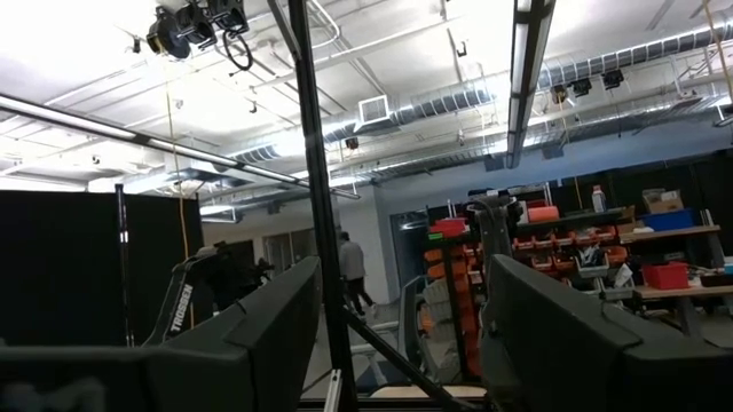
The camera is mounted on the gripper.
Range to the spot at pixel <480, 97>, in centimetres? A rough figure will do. Close to 380 centimetres.
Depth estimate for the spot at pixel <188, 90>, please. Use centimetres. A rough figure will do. I'd estimate 339 centimetres.
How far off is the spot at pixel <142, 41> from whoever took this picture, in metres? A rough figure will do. Close to 2.74 metres.
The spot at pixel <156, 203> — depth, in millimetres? Close to 2402 millimetres.
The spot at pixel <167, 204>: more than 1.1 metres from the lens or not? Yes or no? Yes.
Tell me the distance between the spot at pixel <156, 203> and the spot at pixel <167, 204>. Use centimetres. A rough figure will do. Around 8 centimetres.
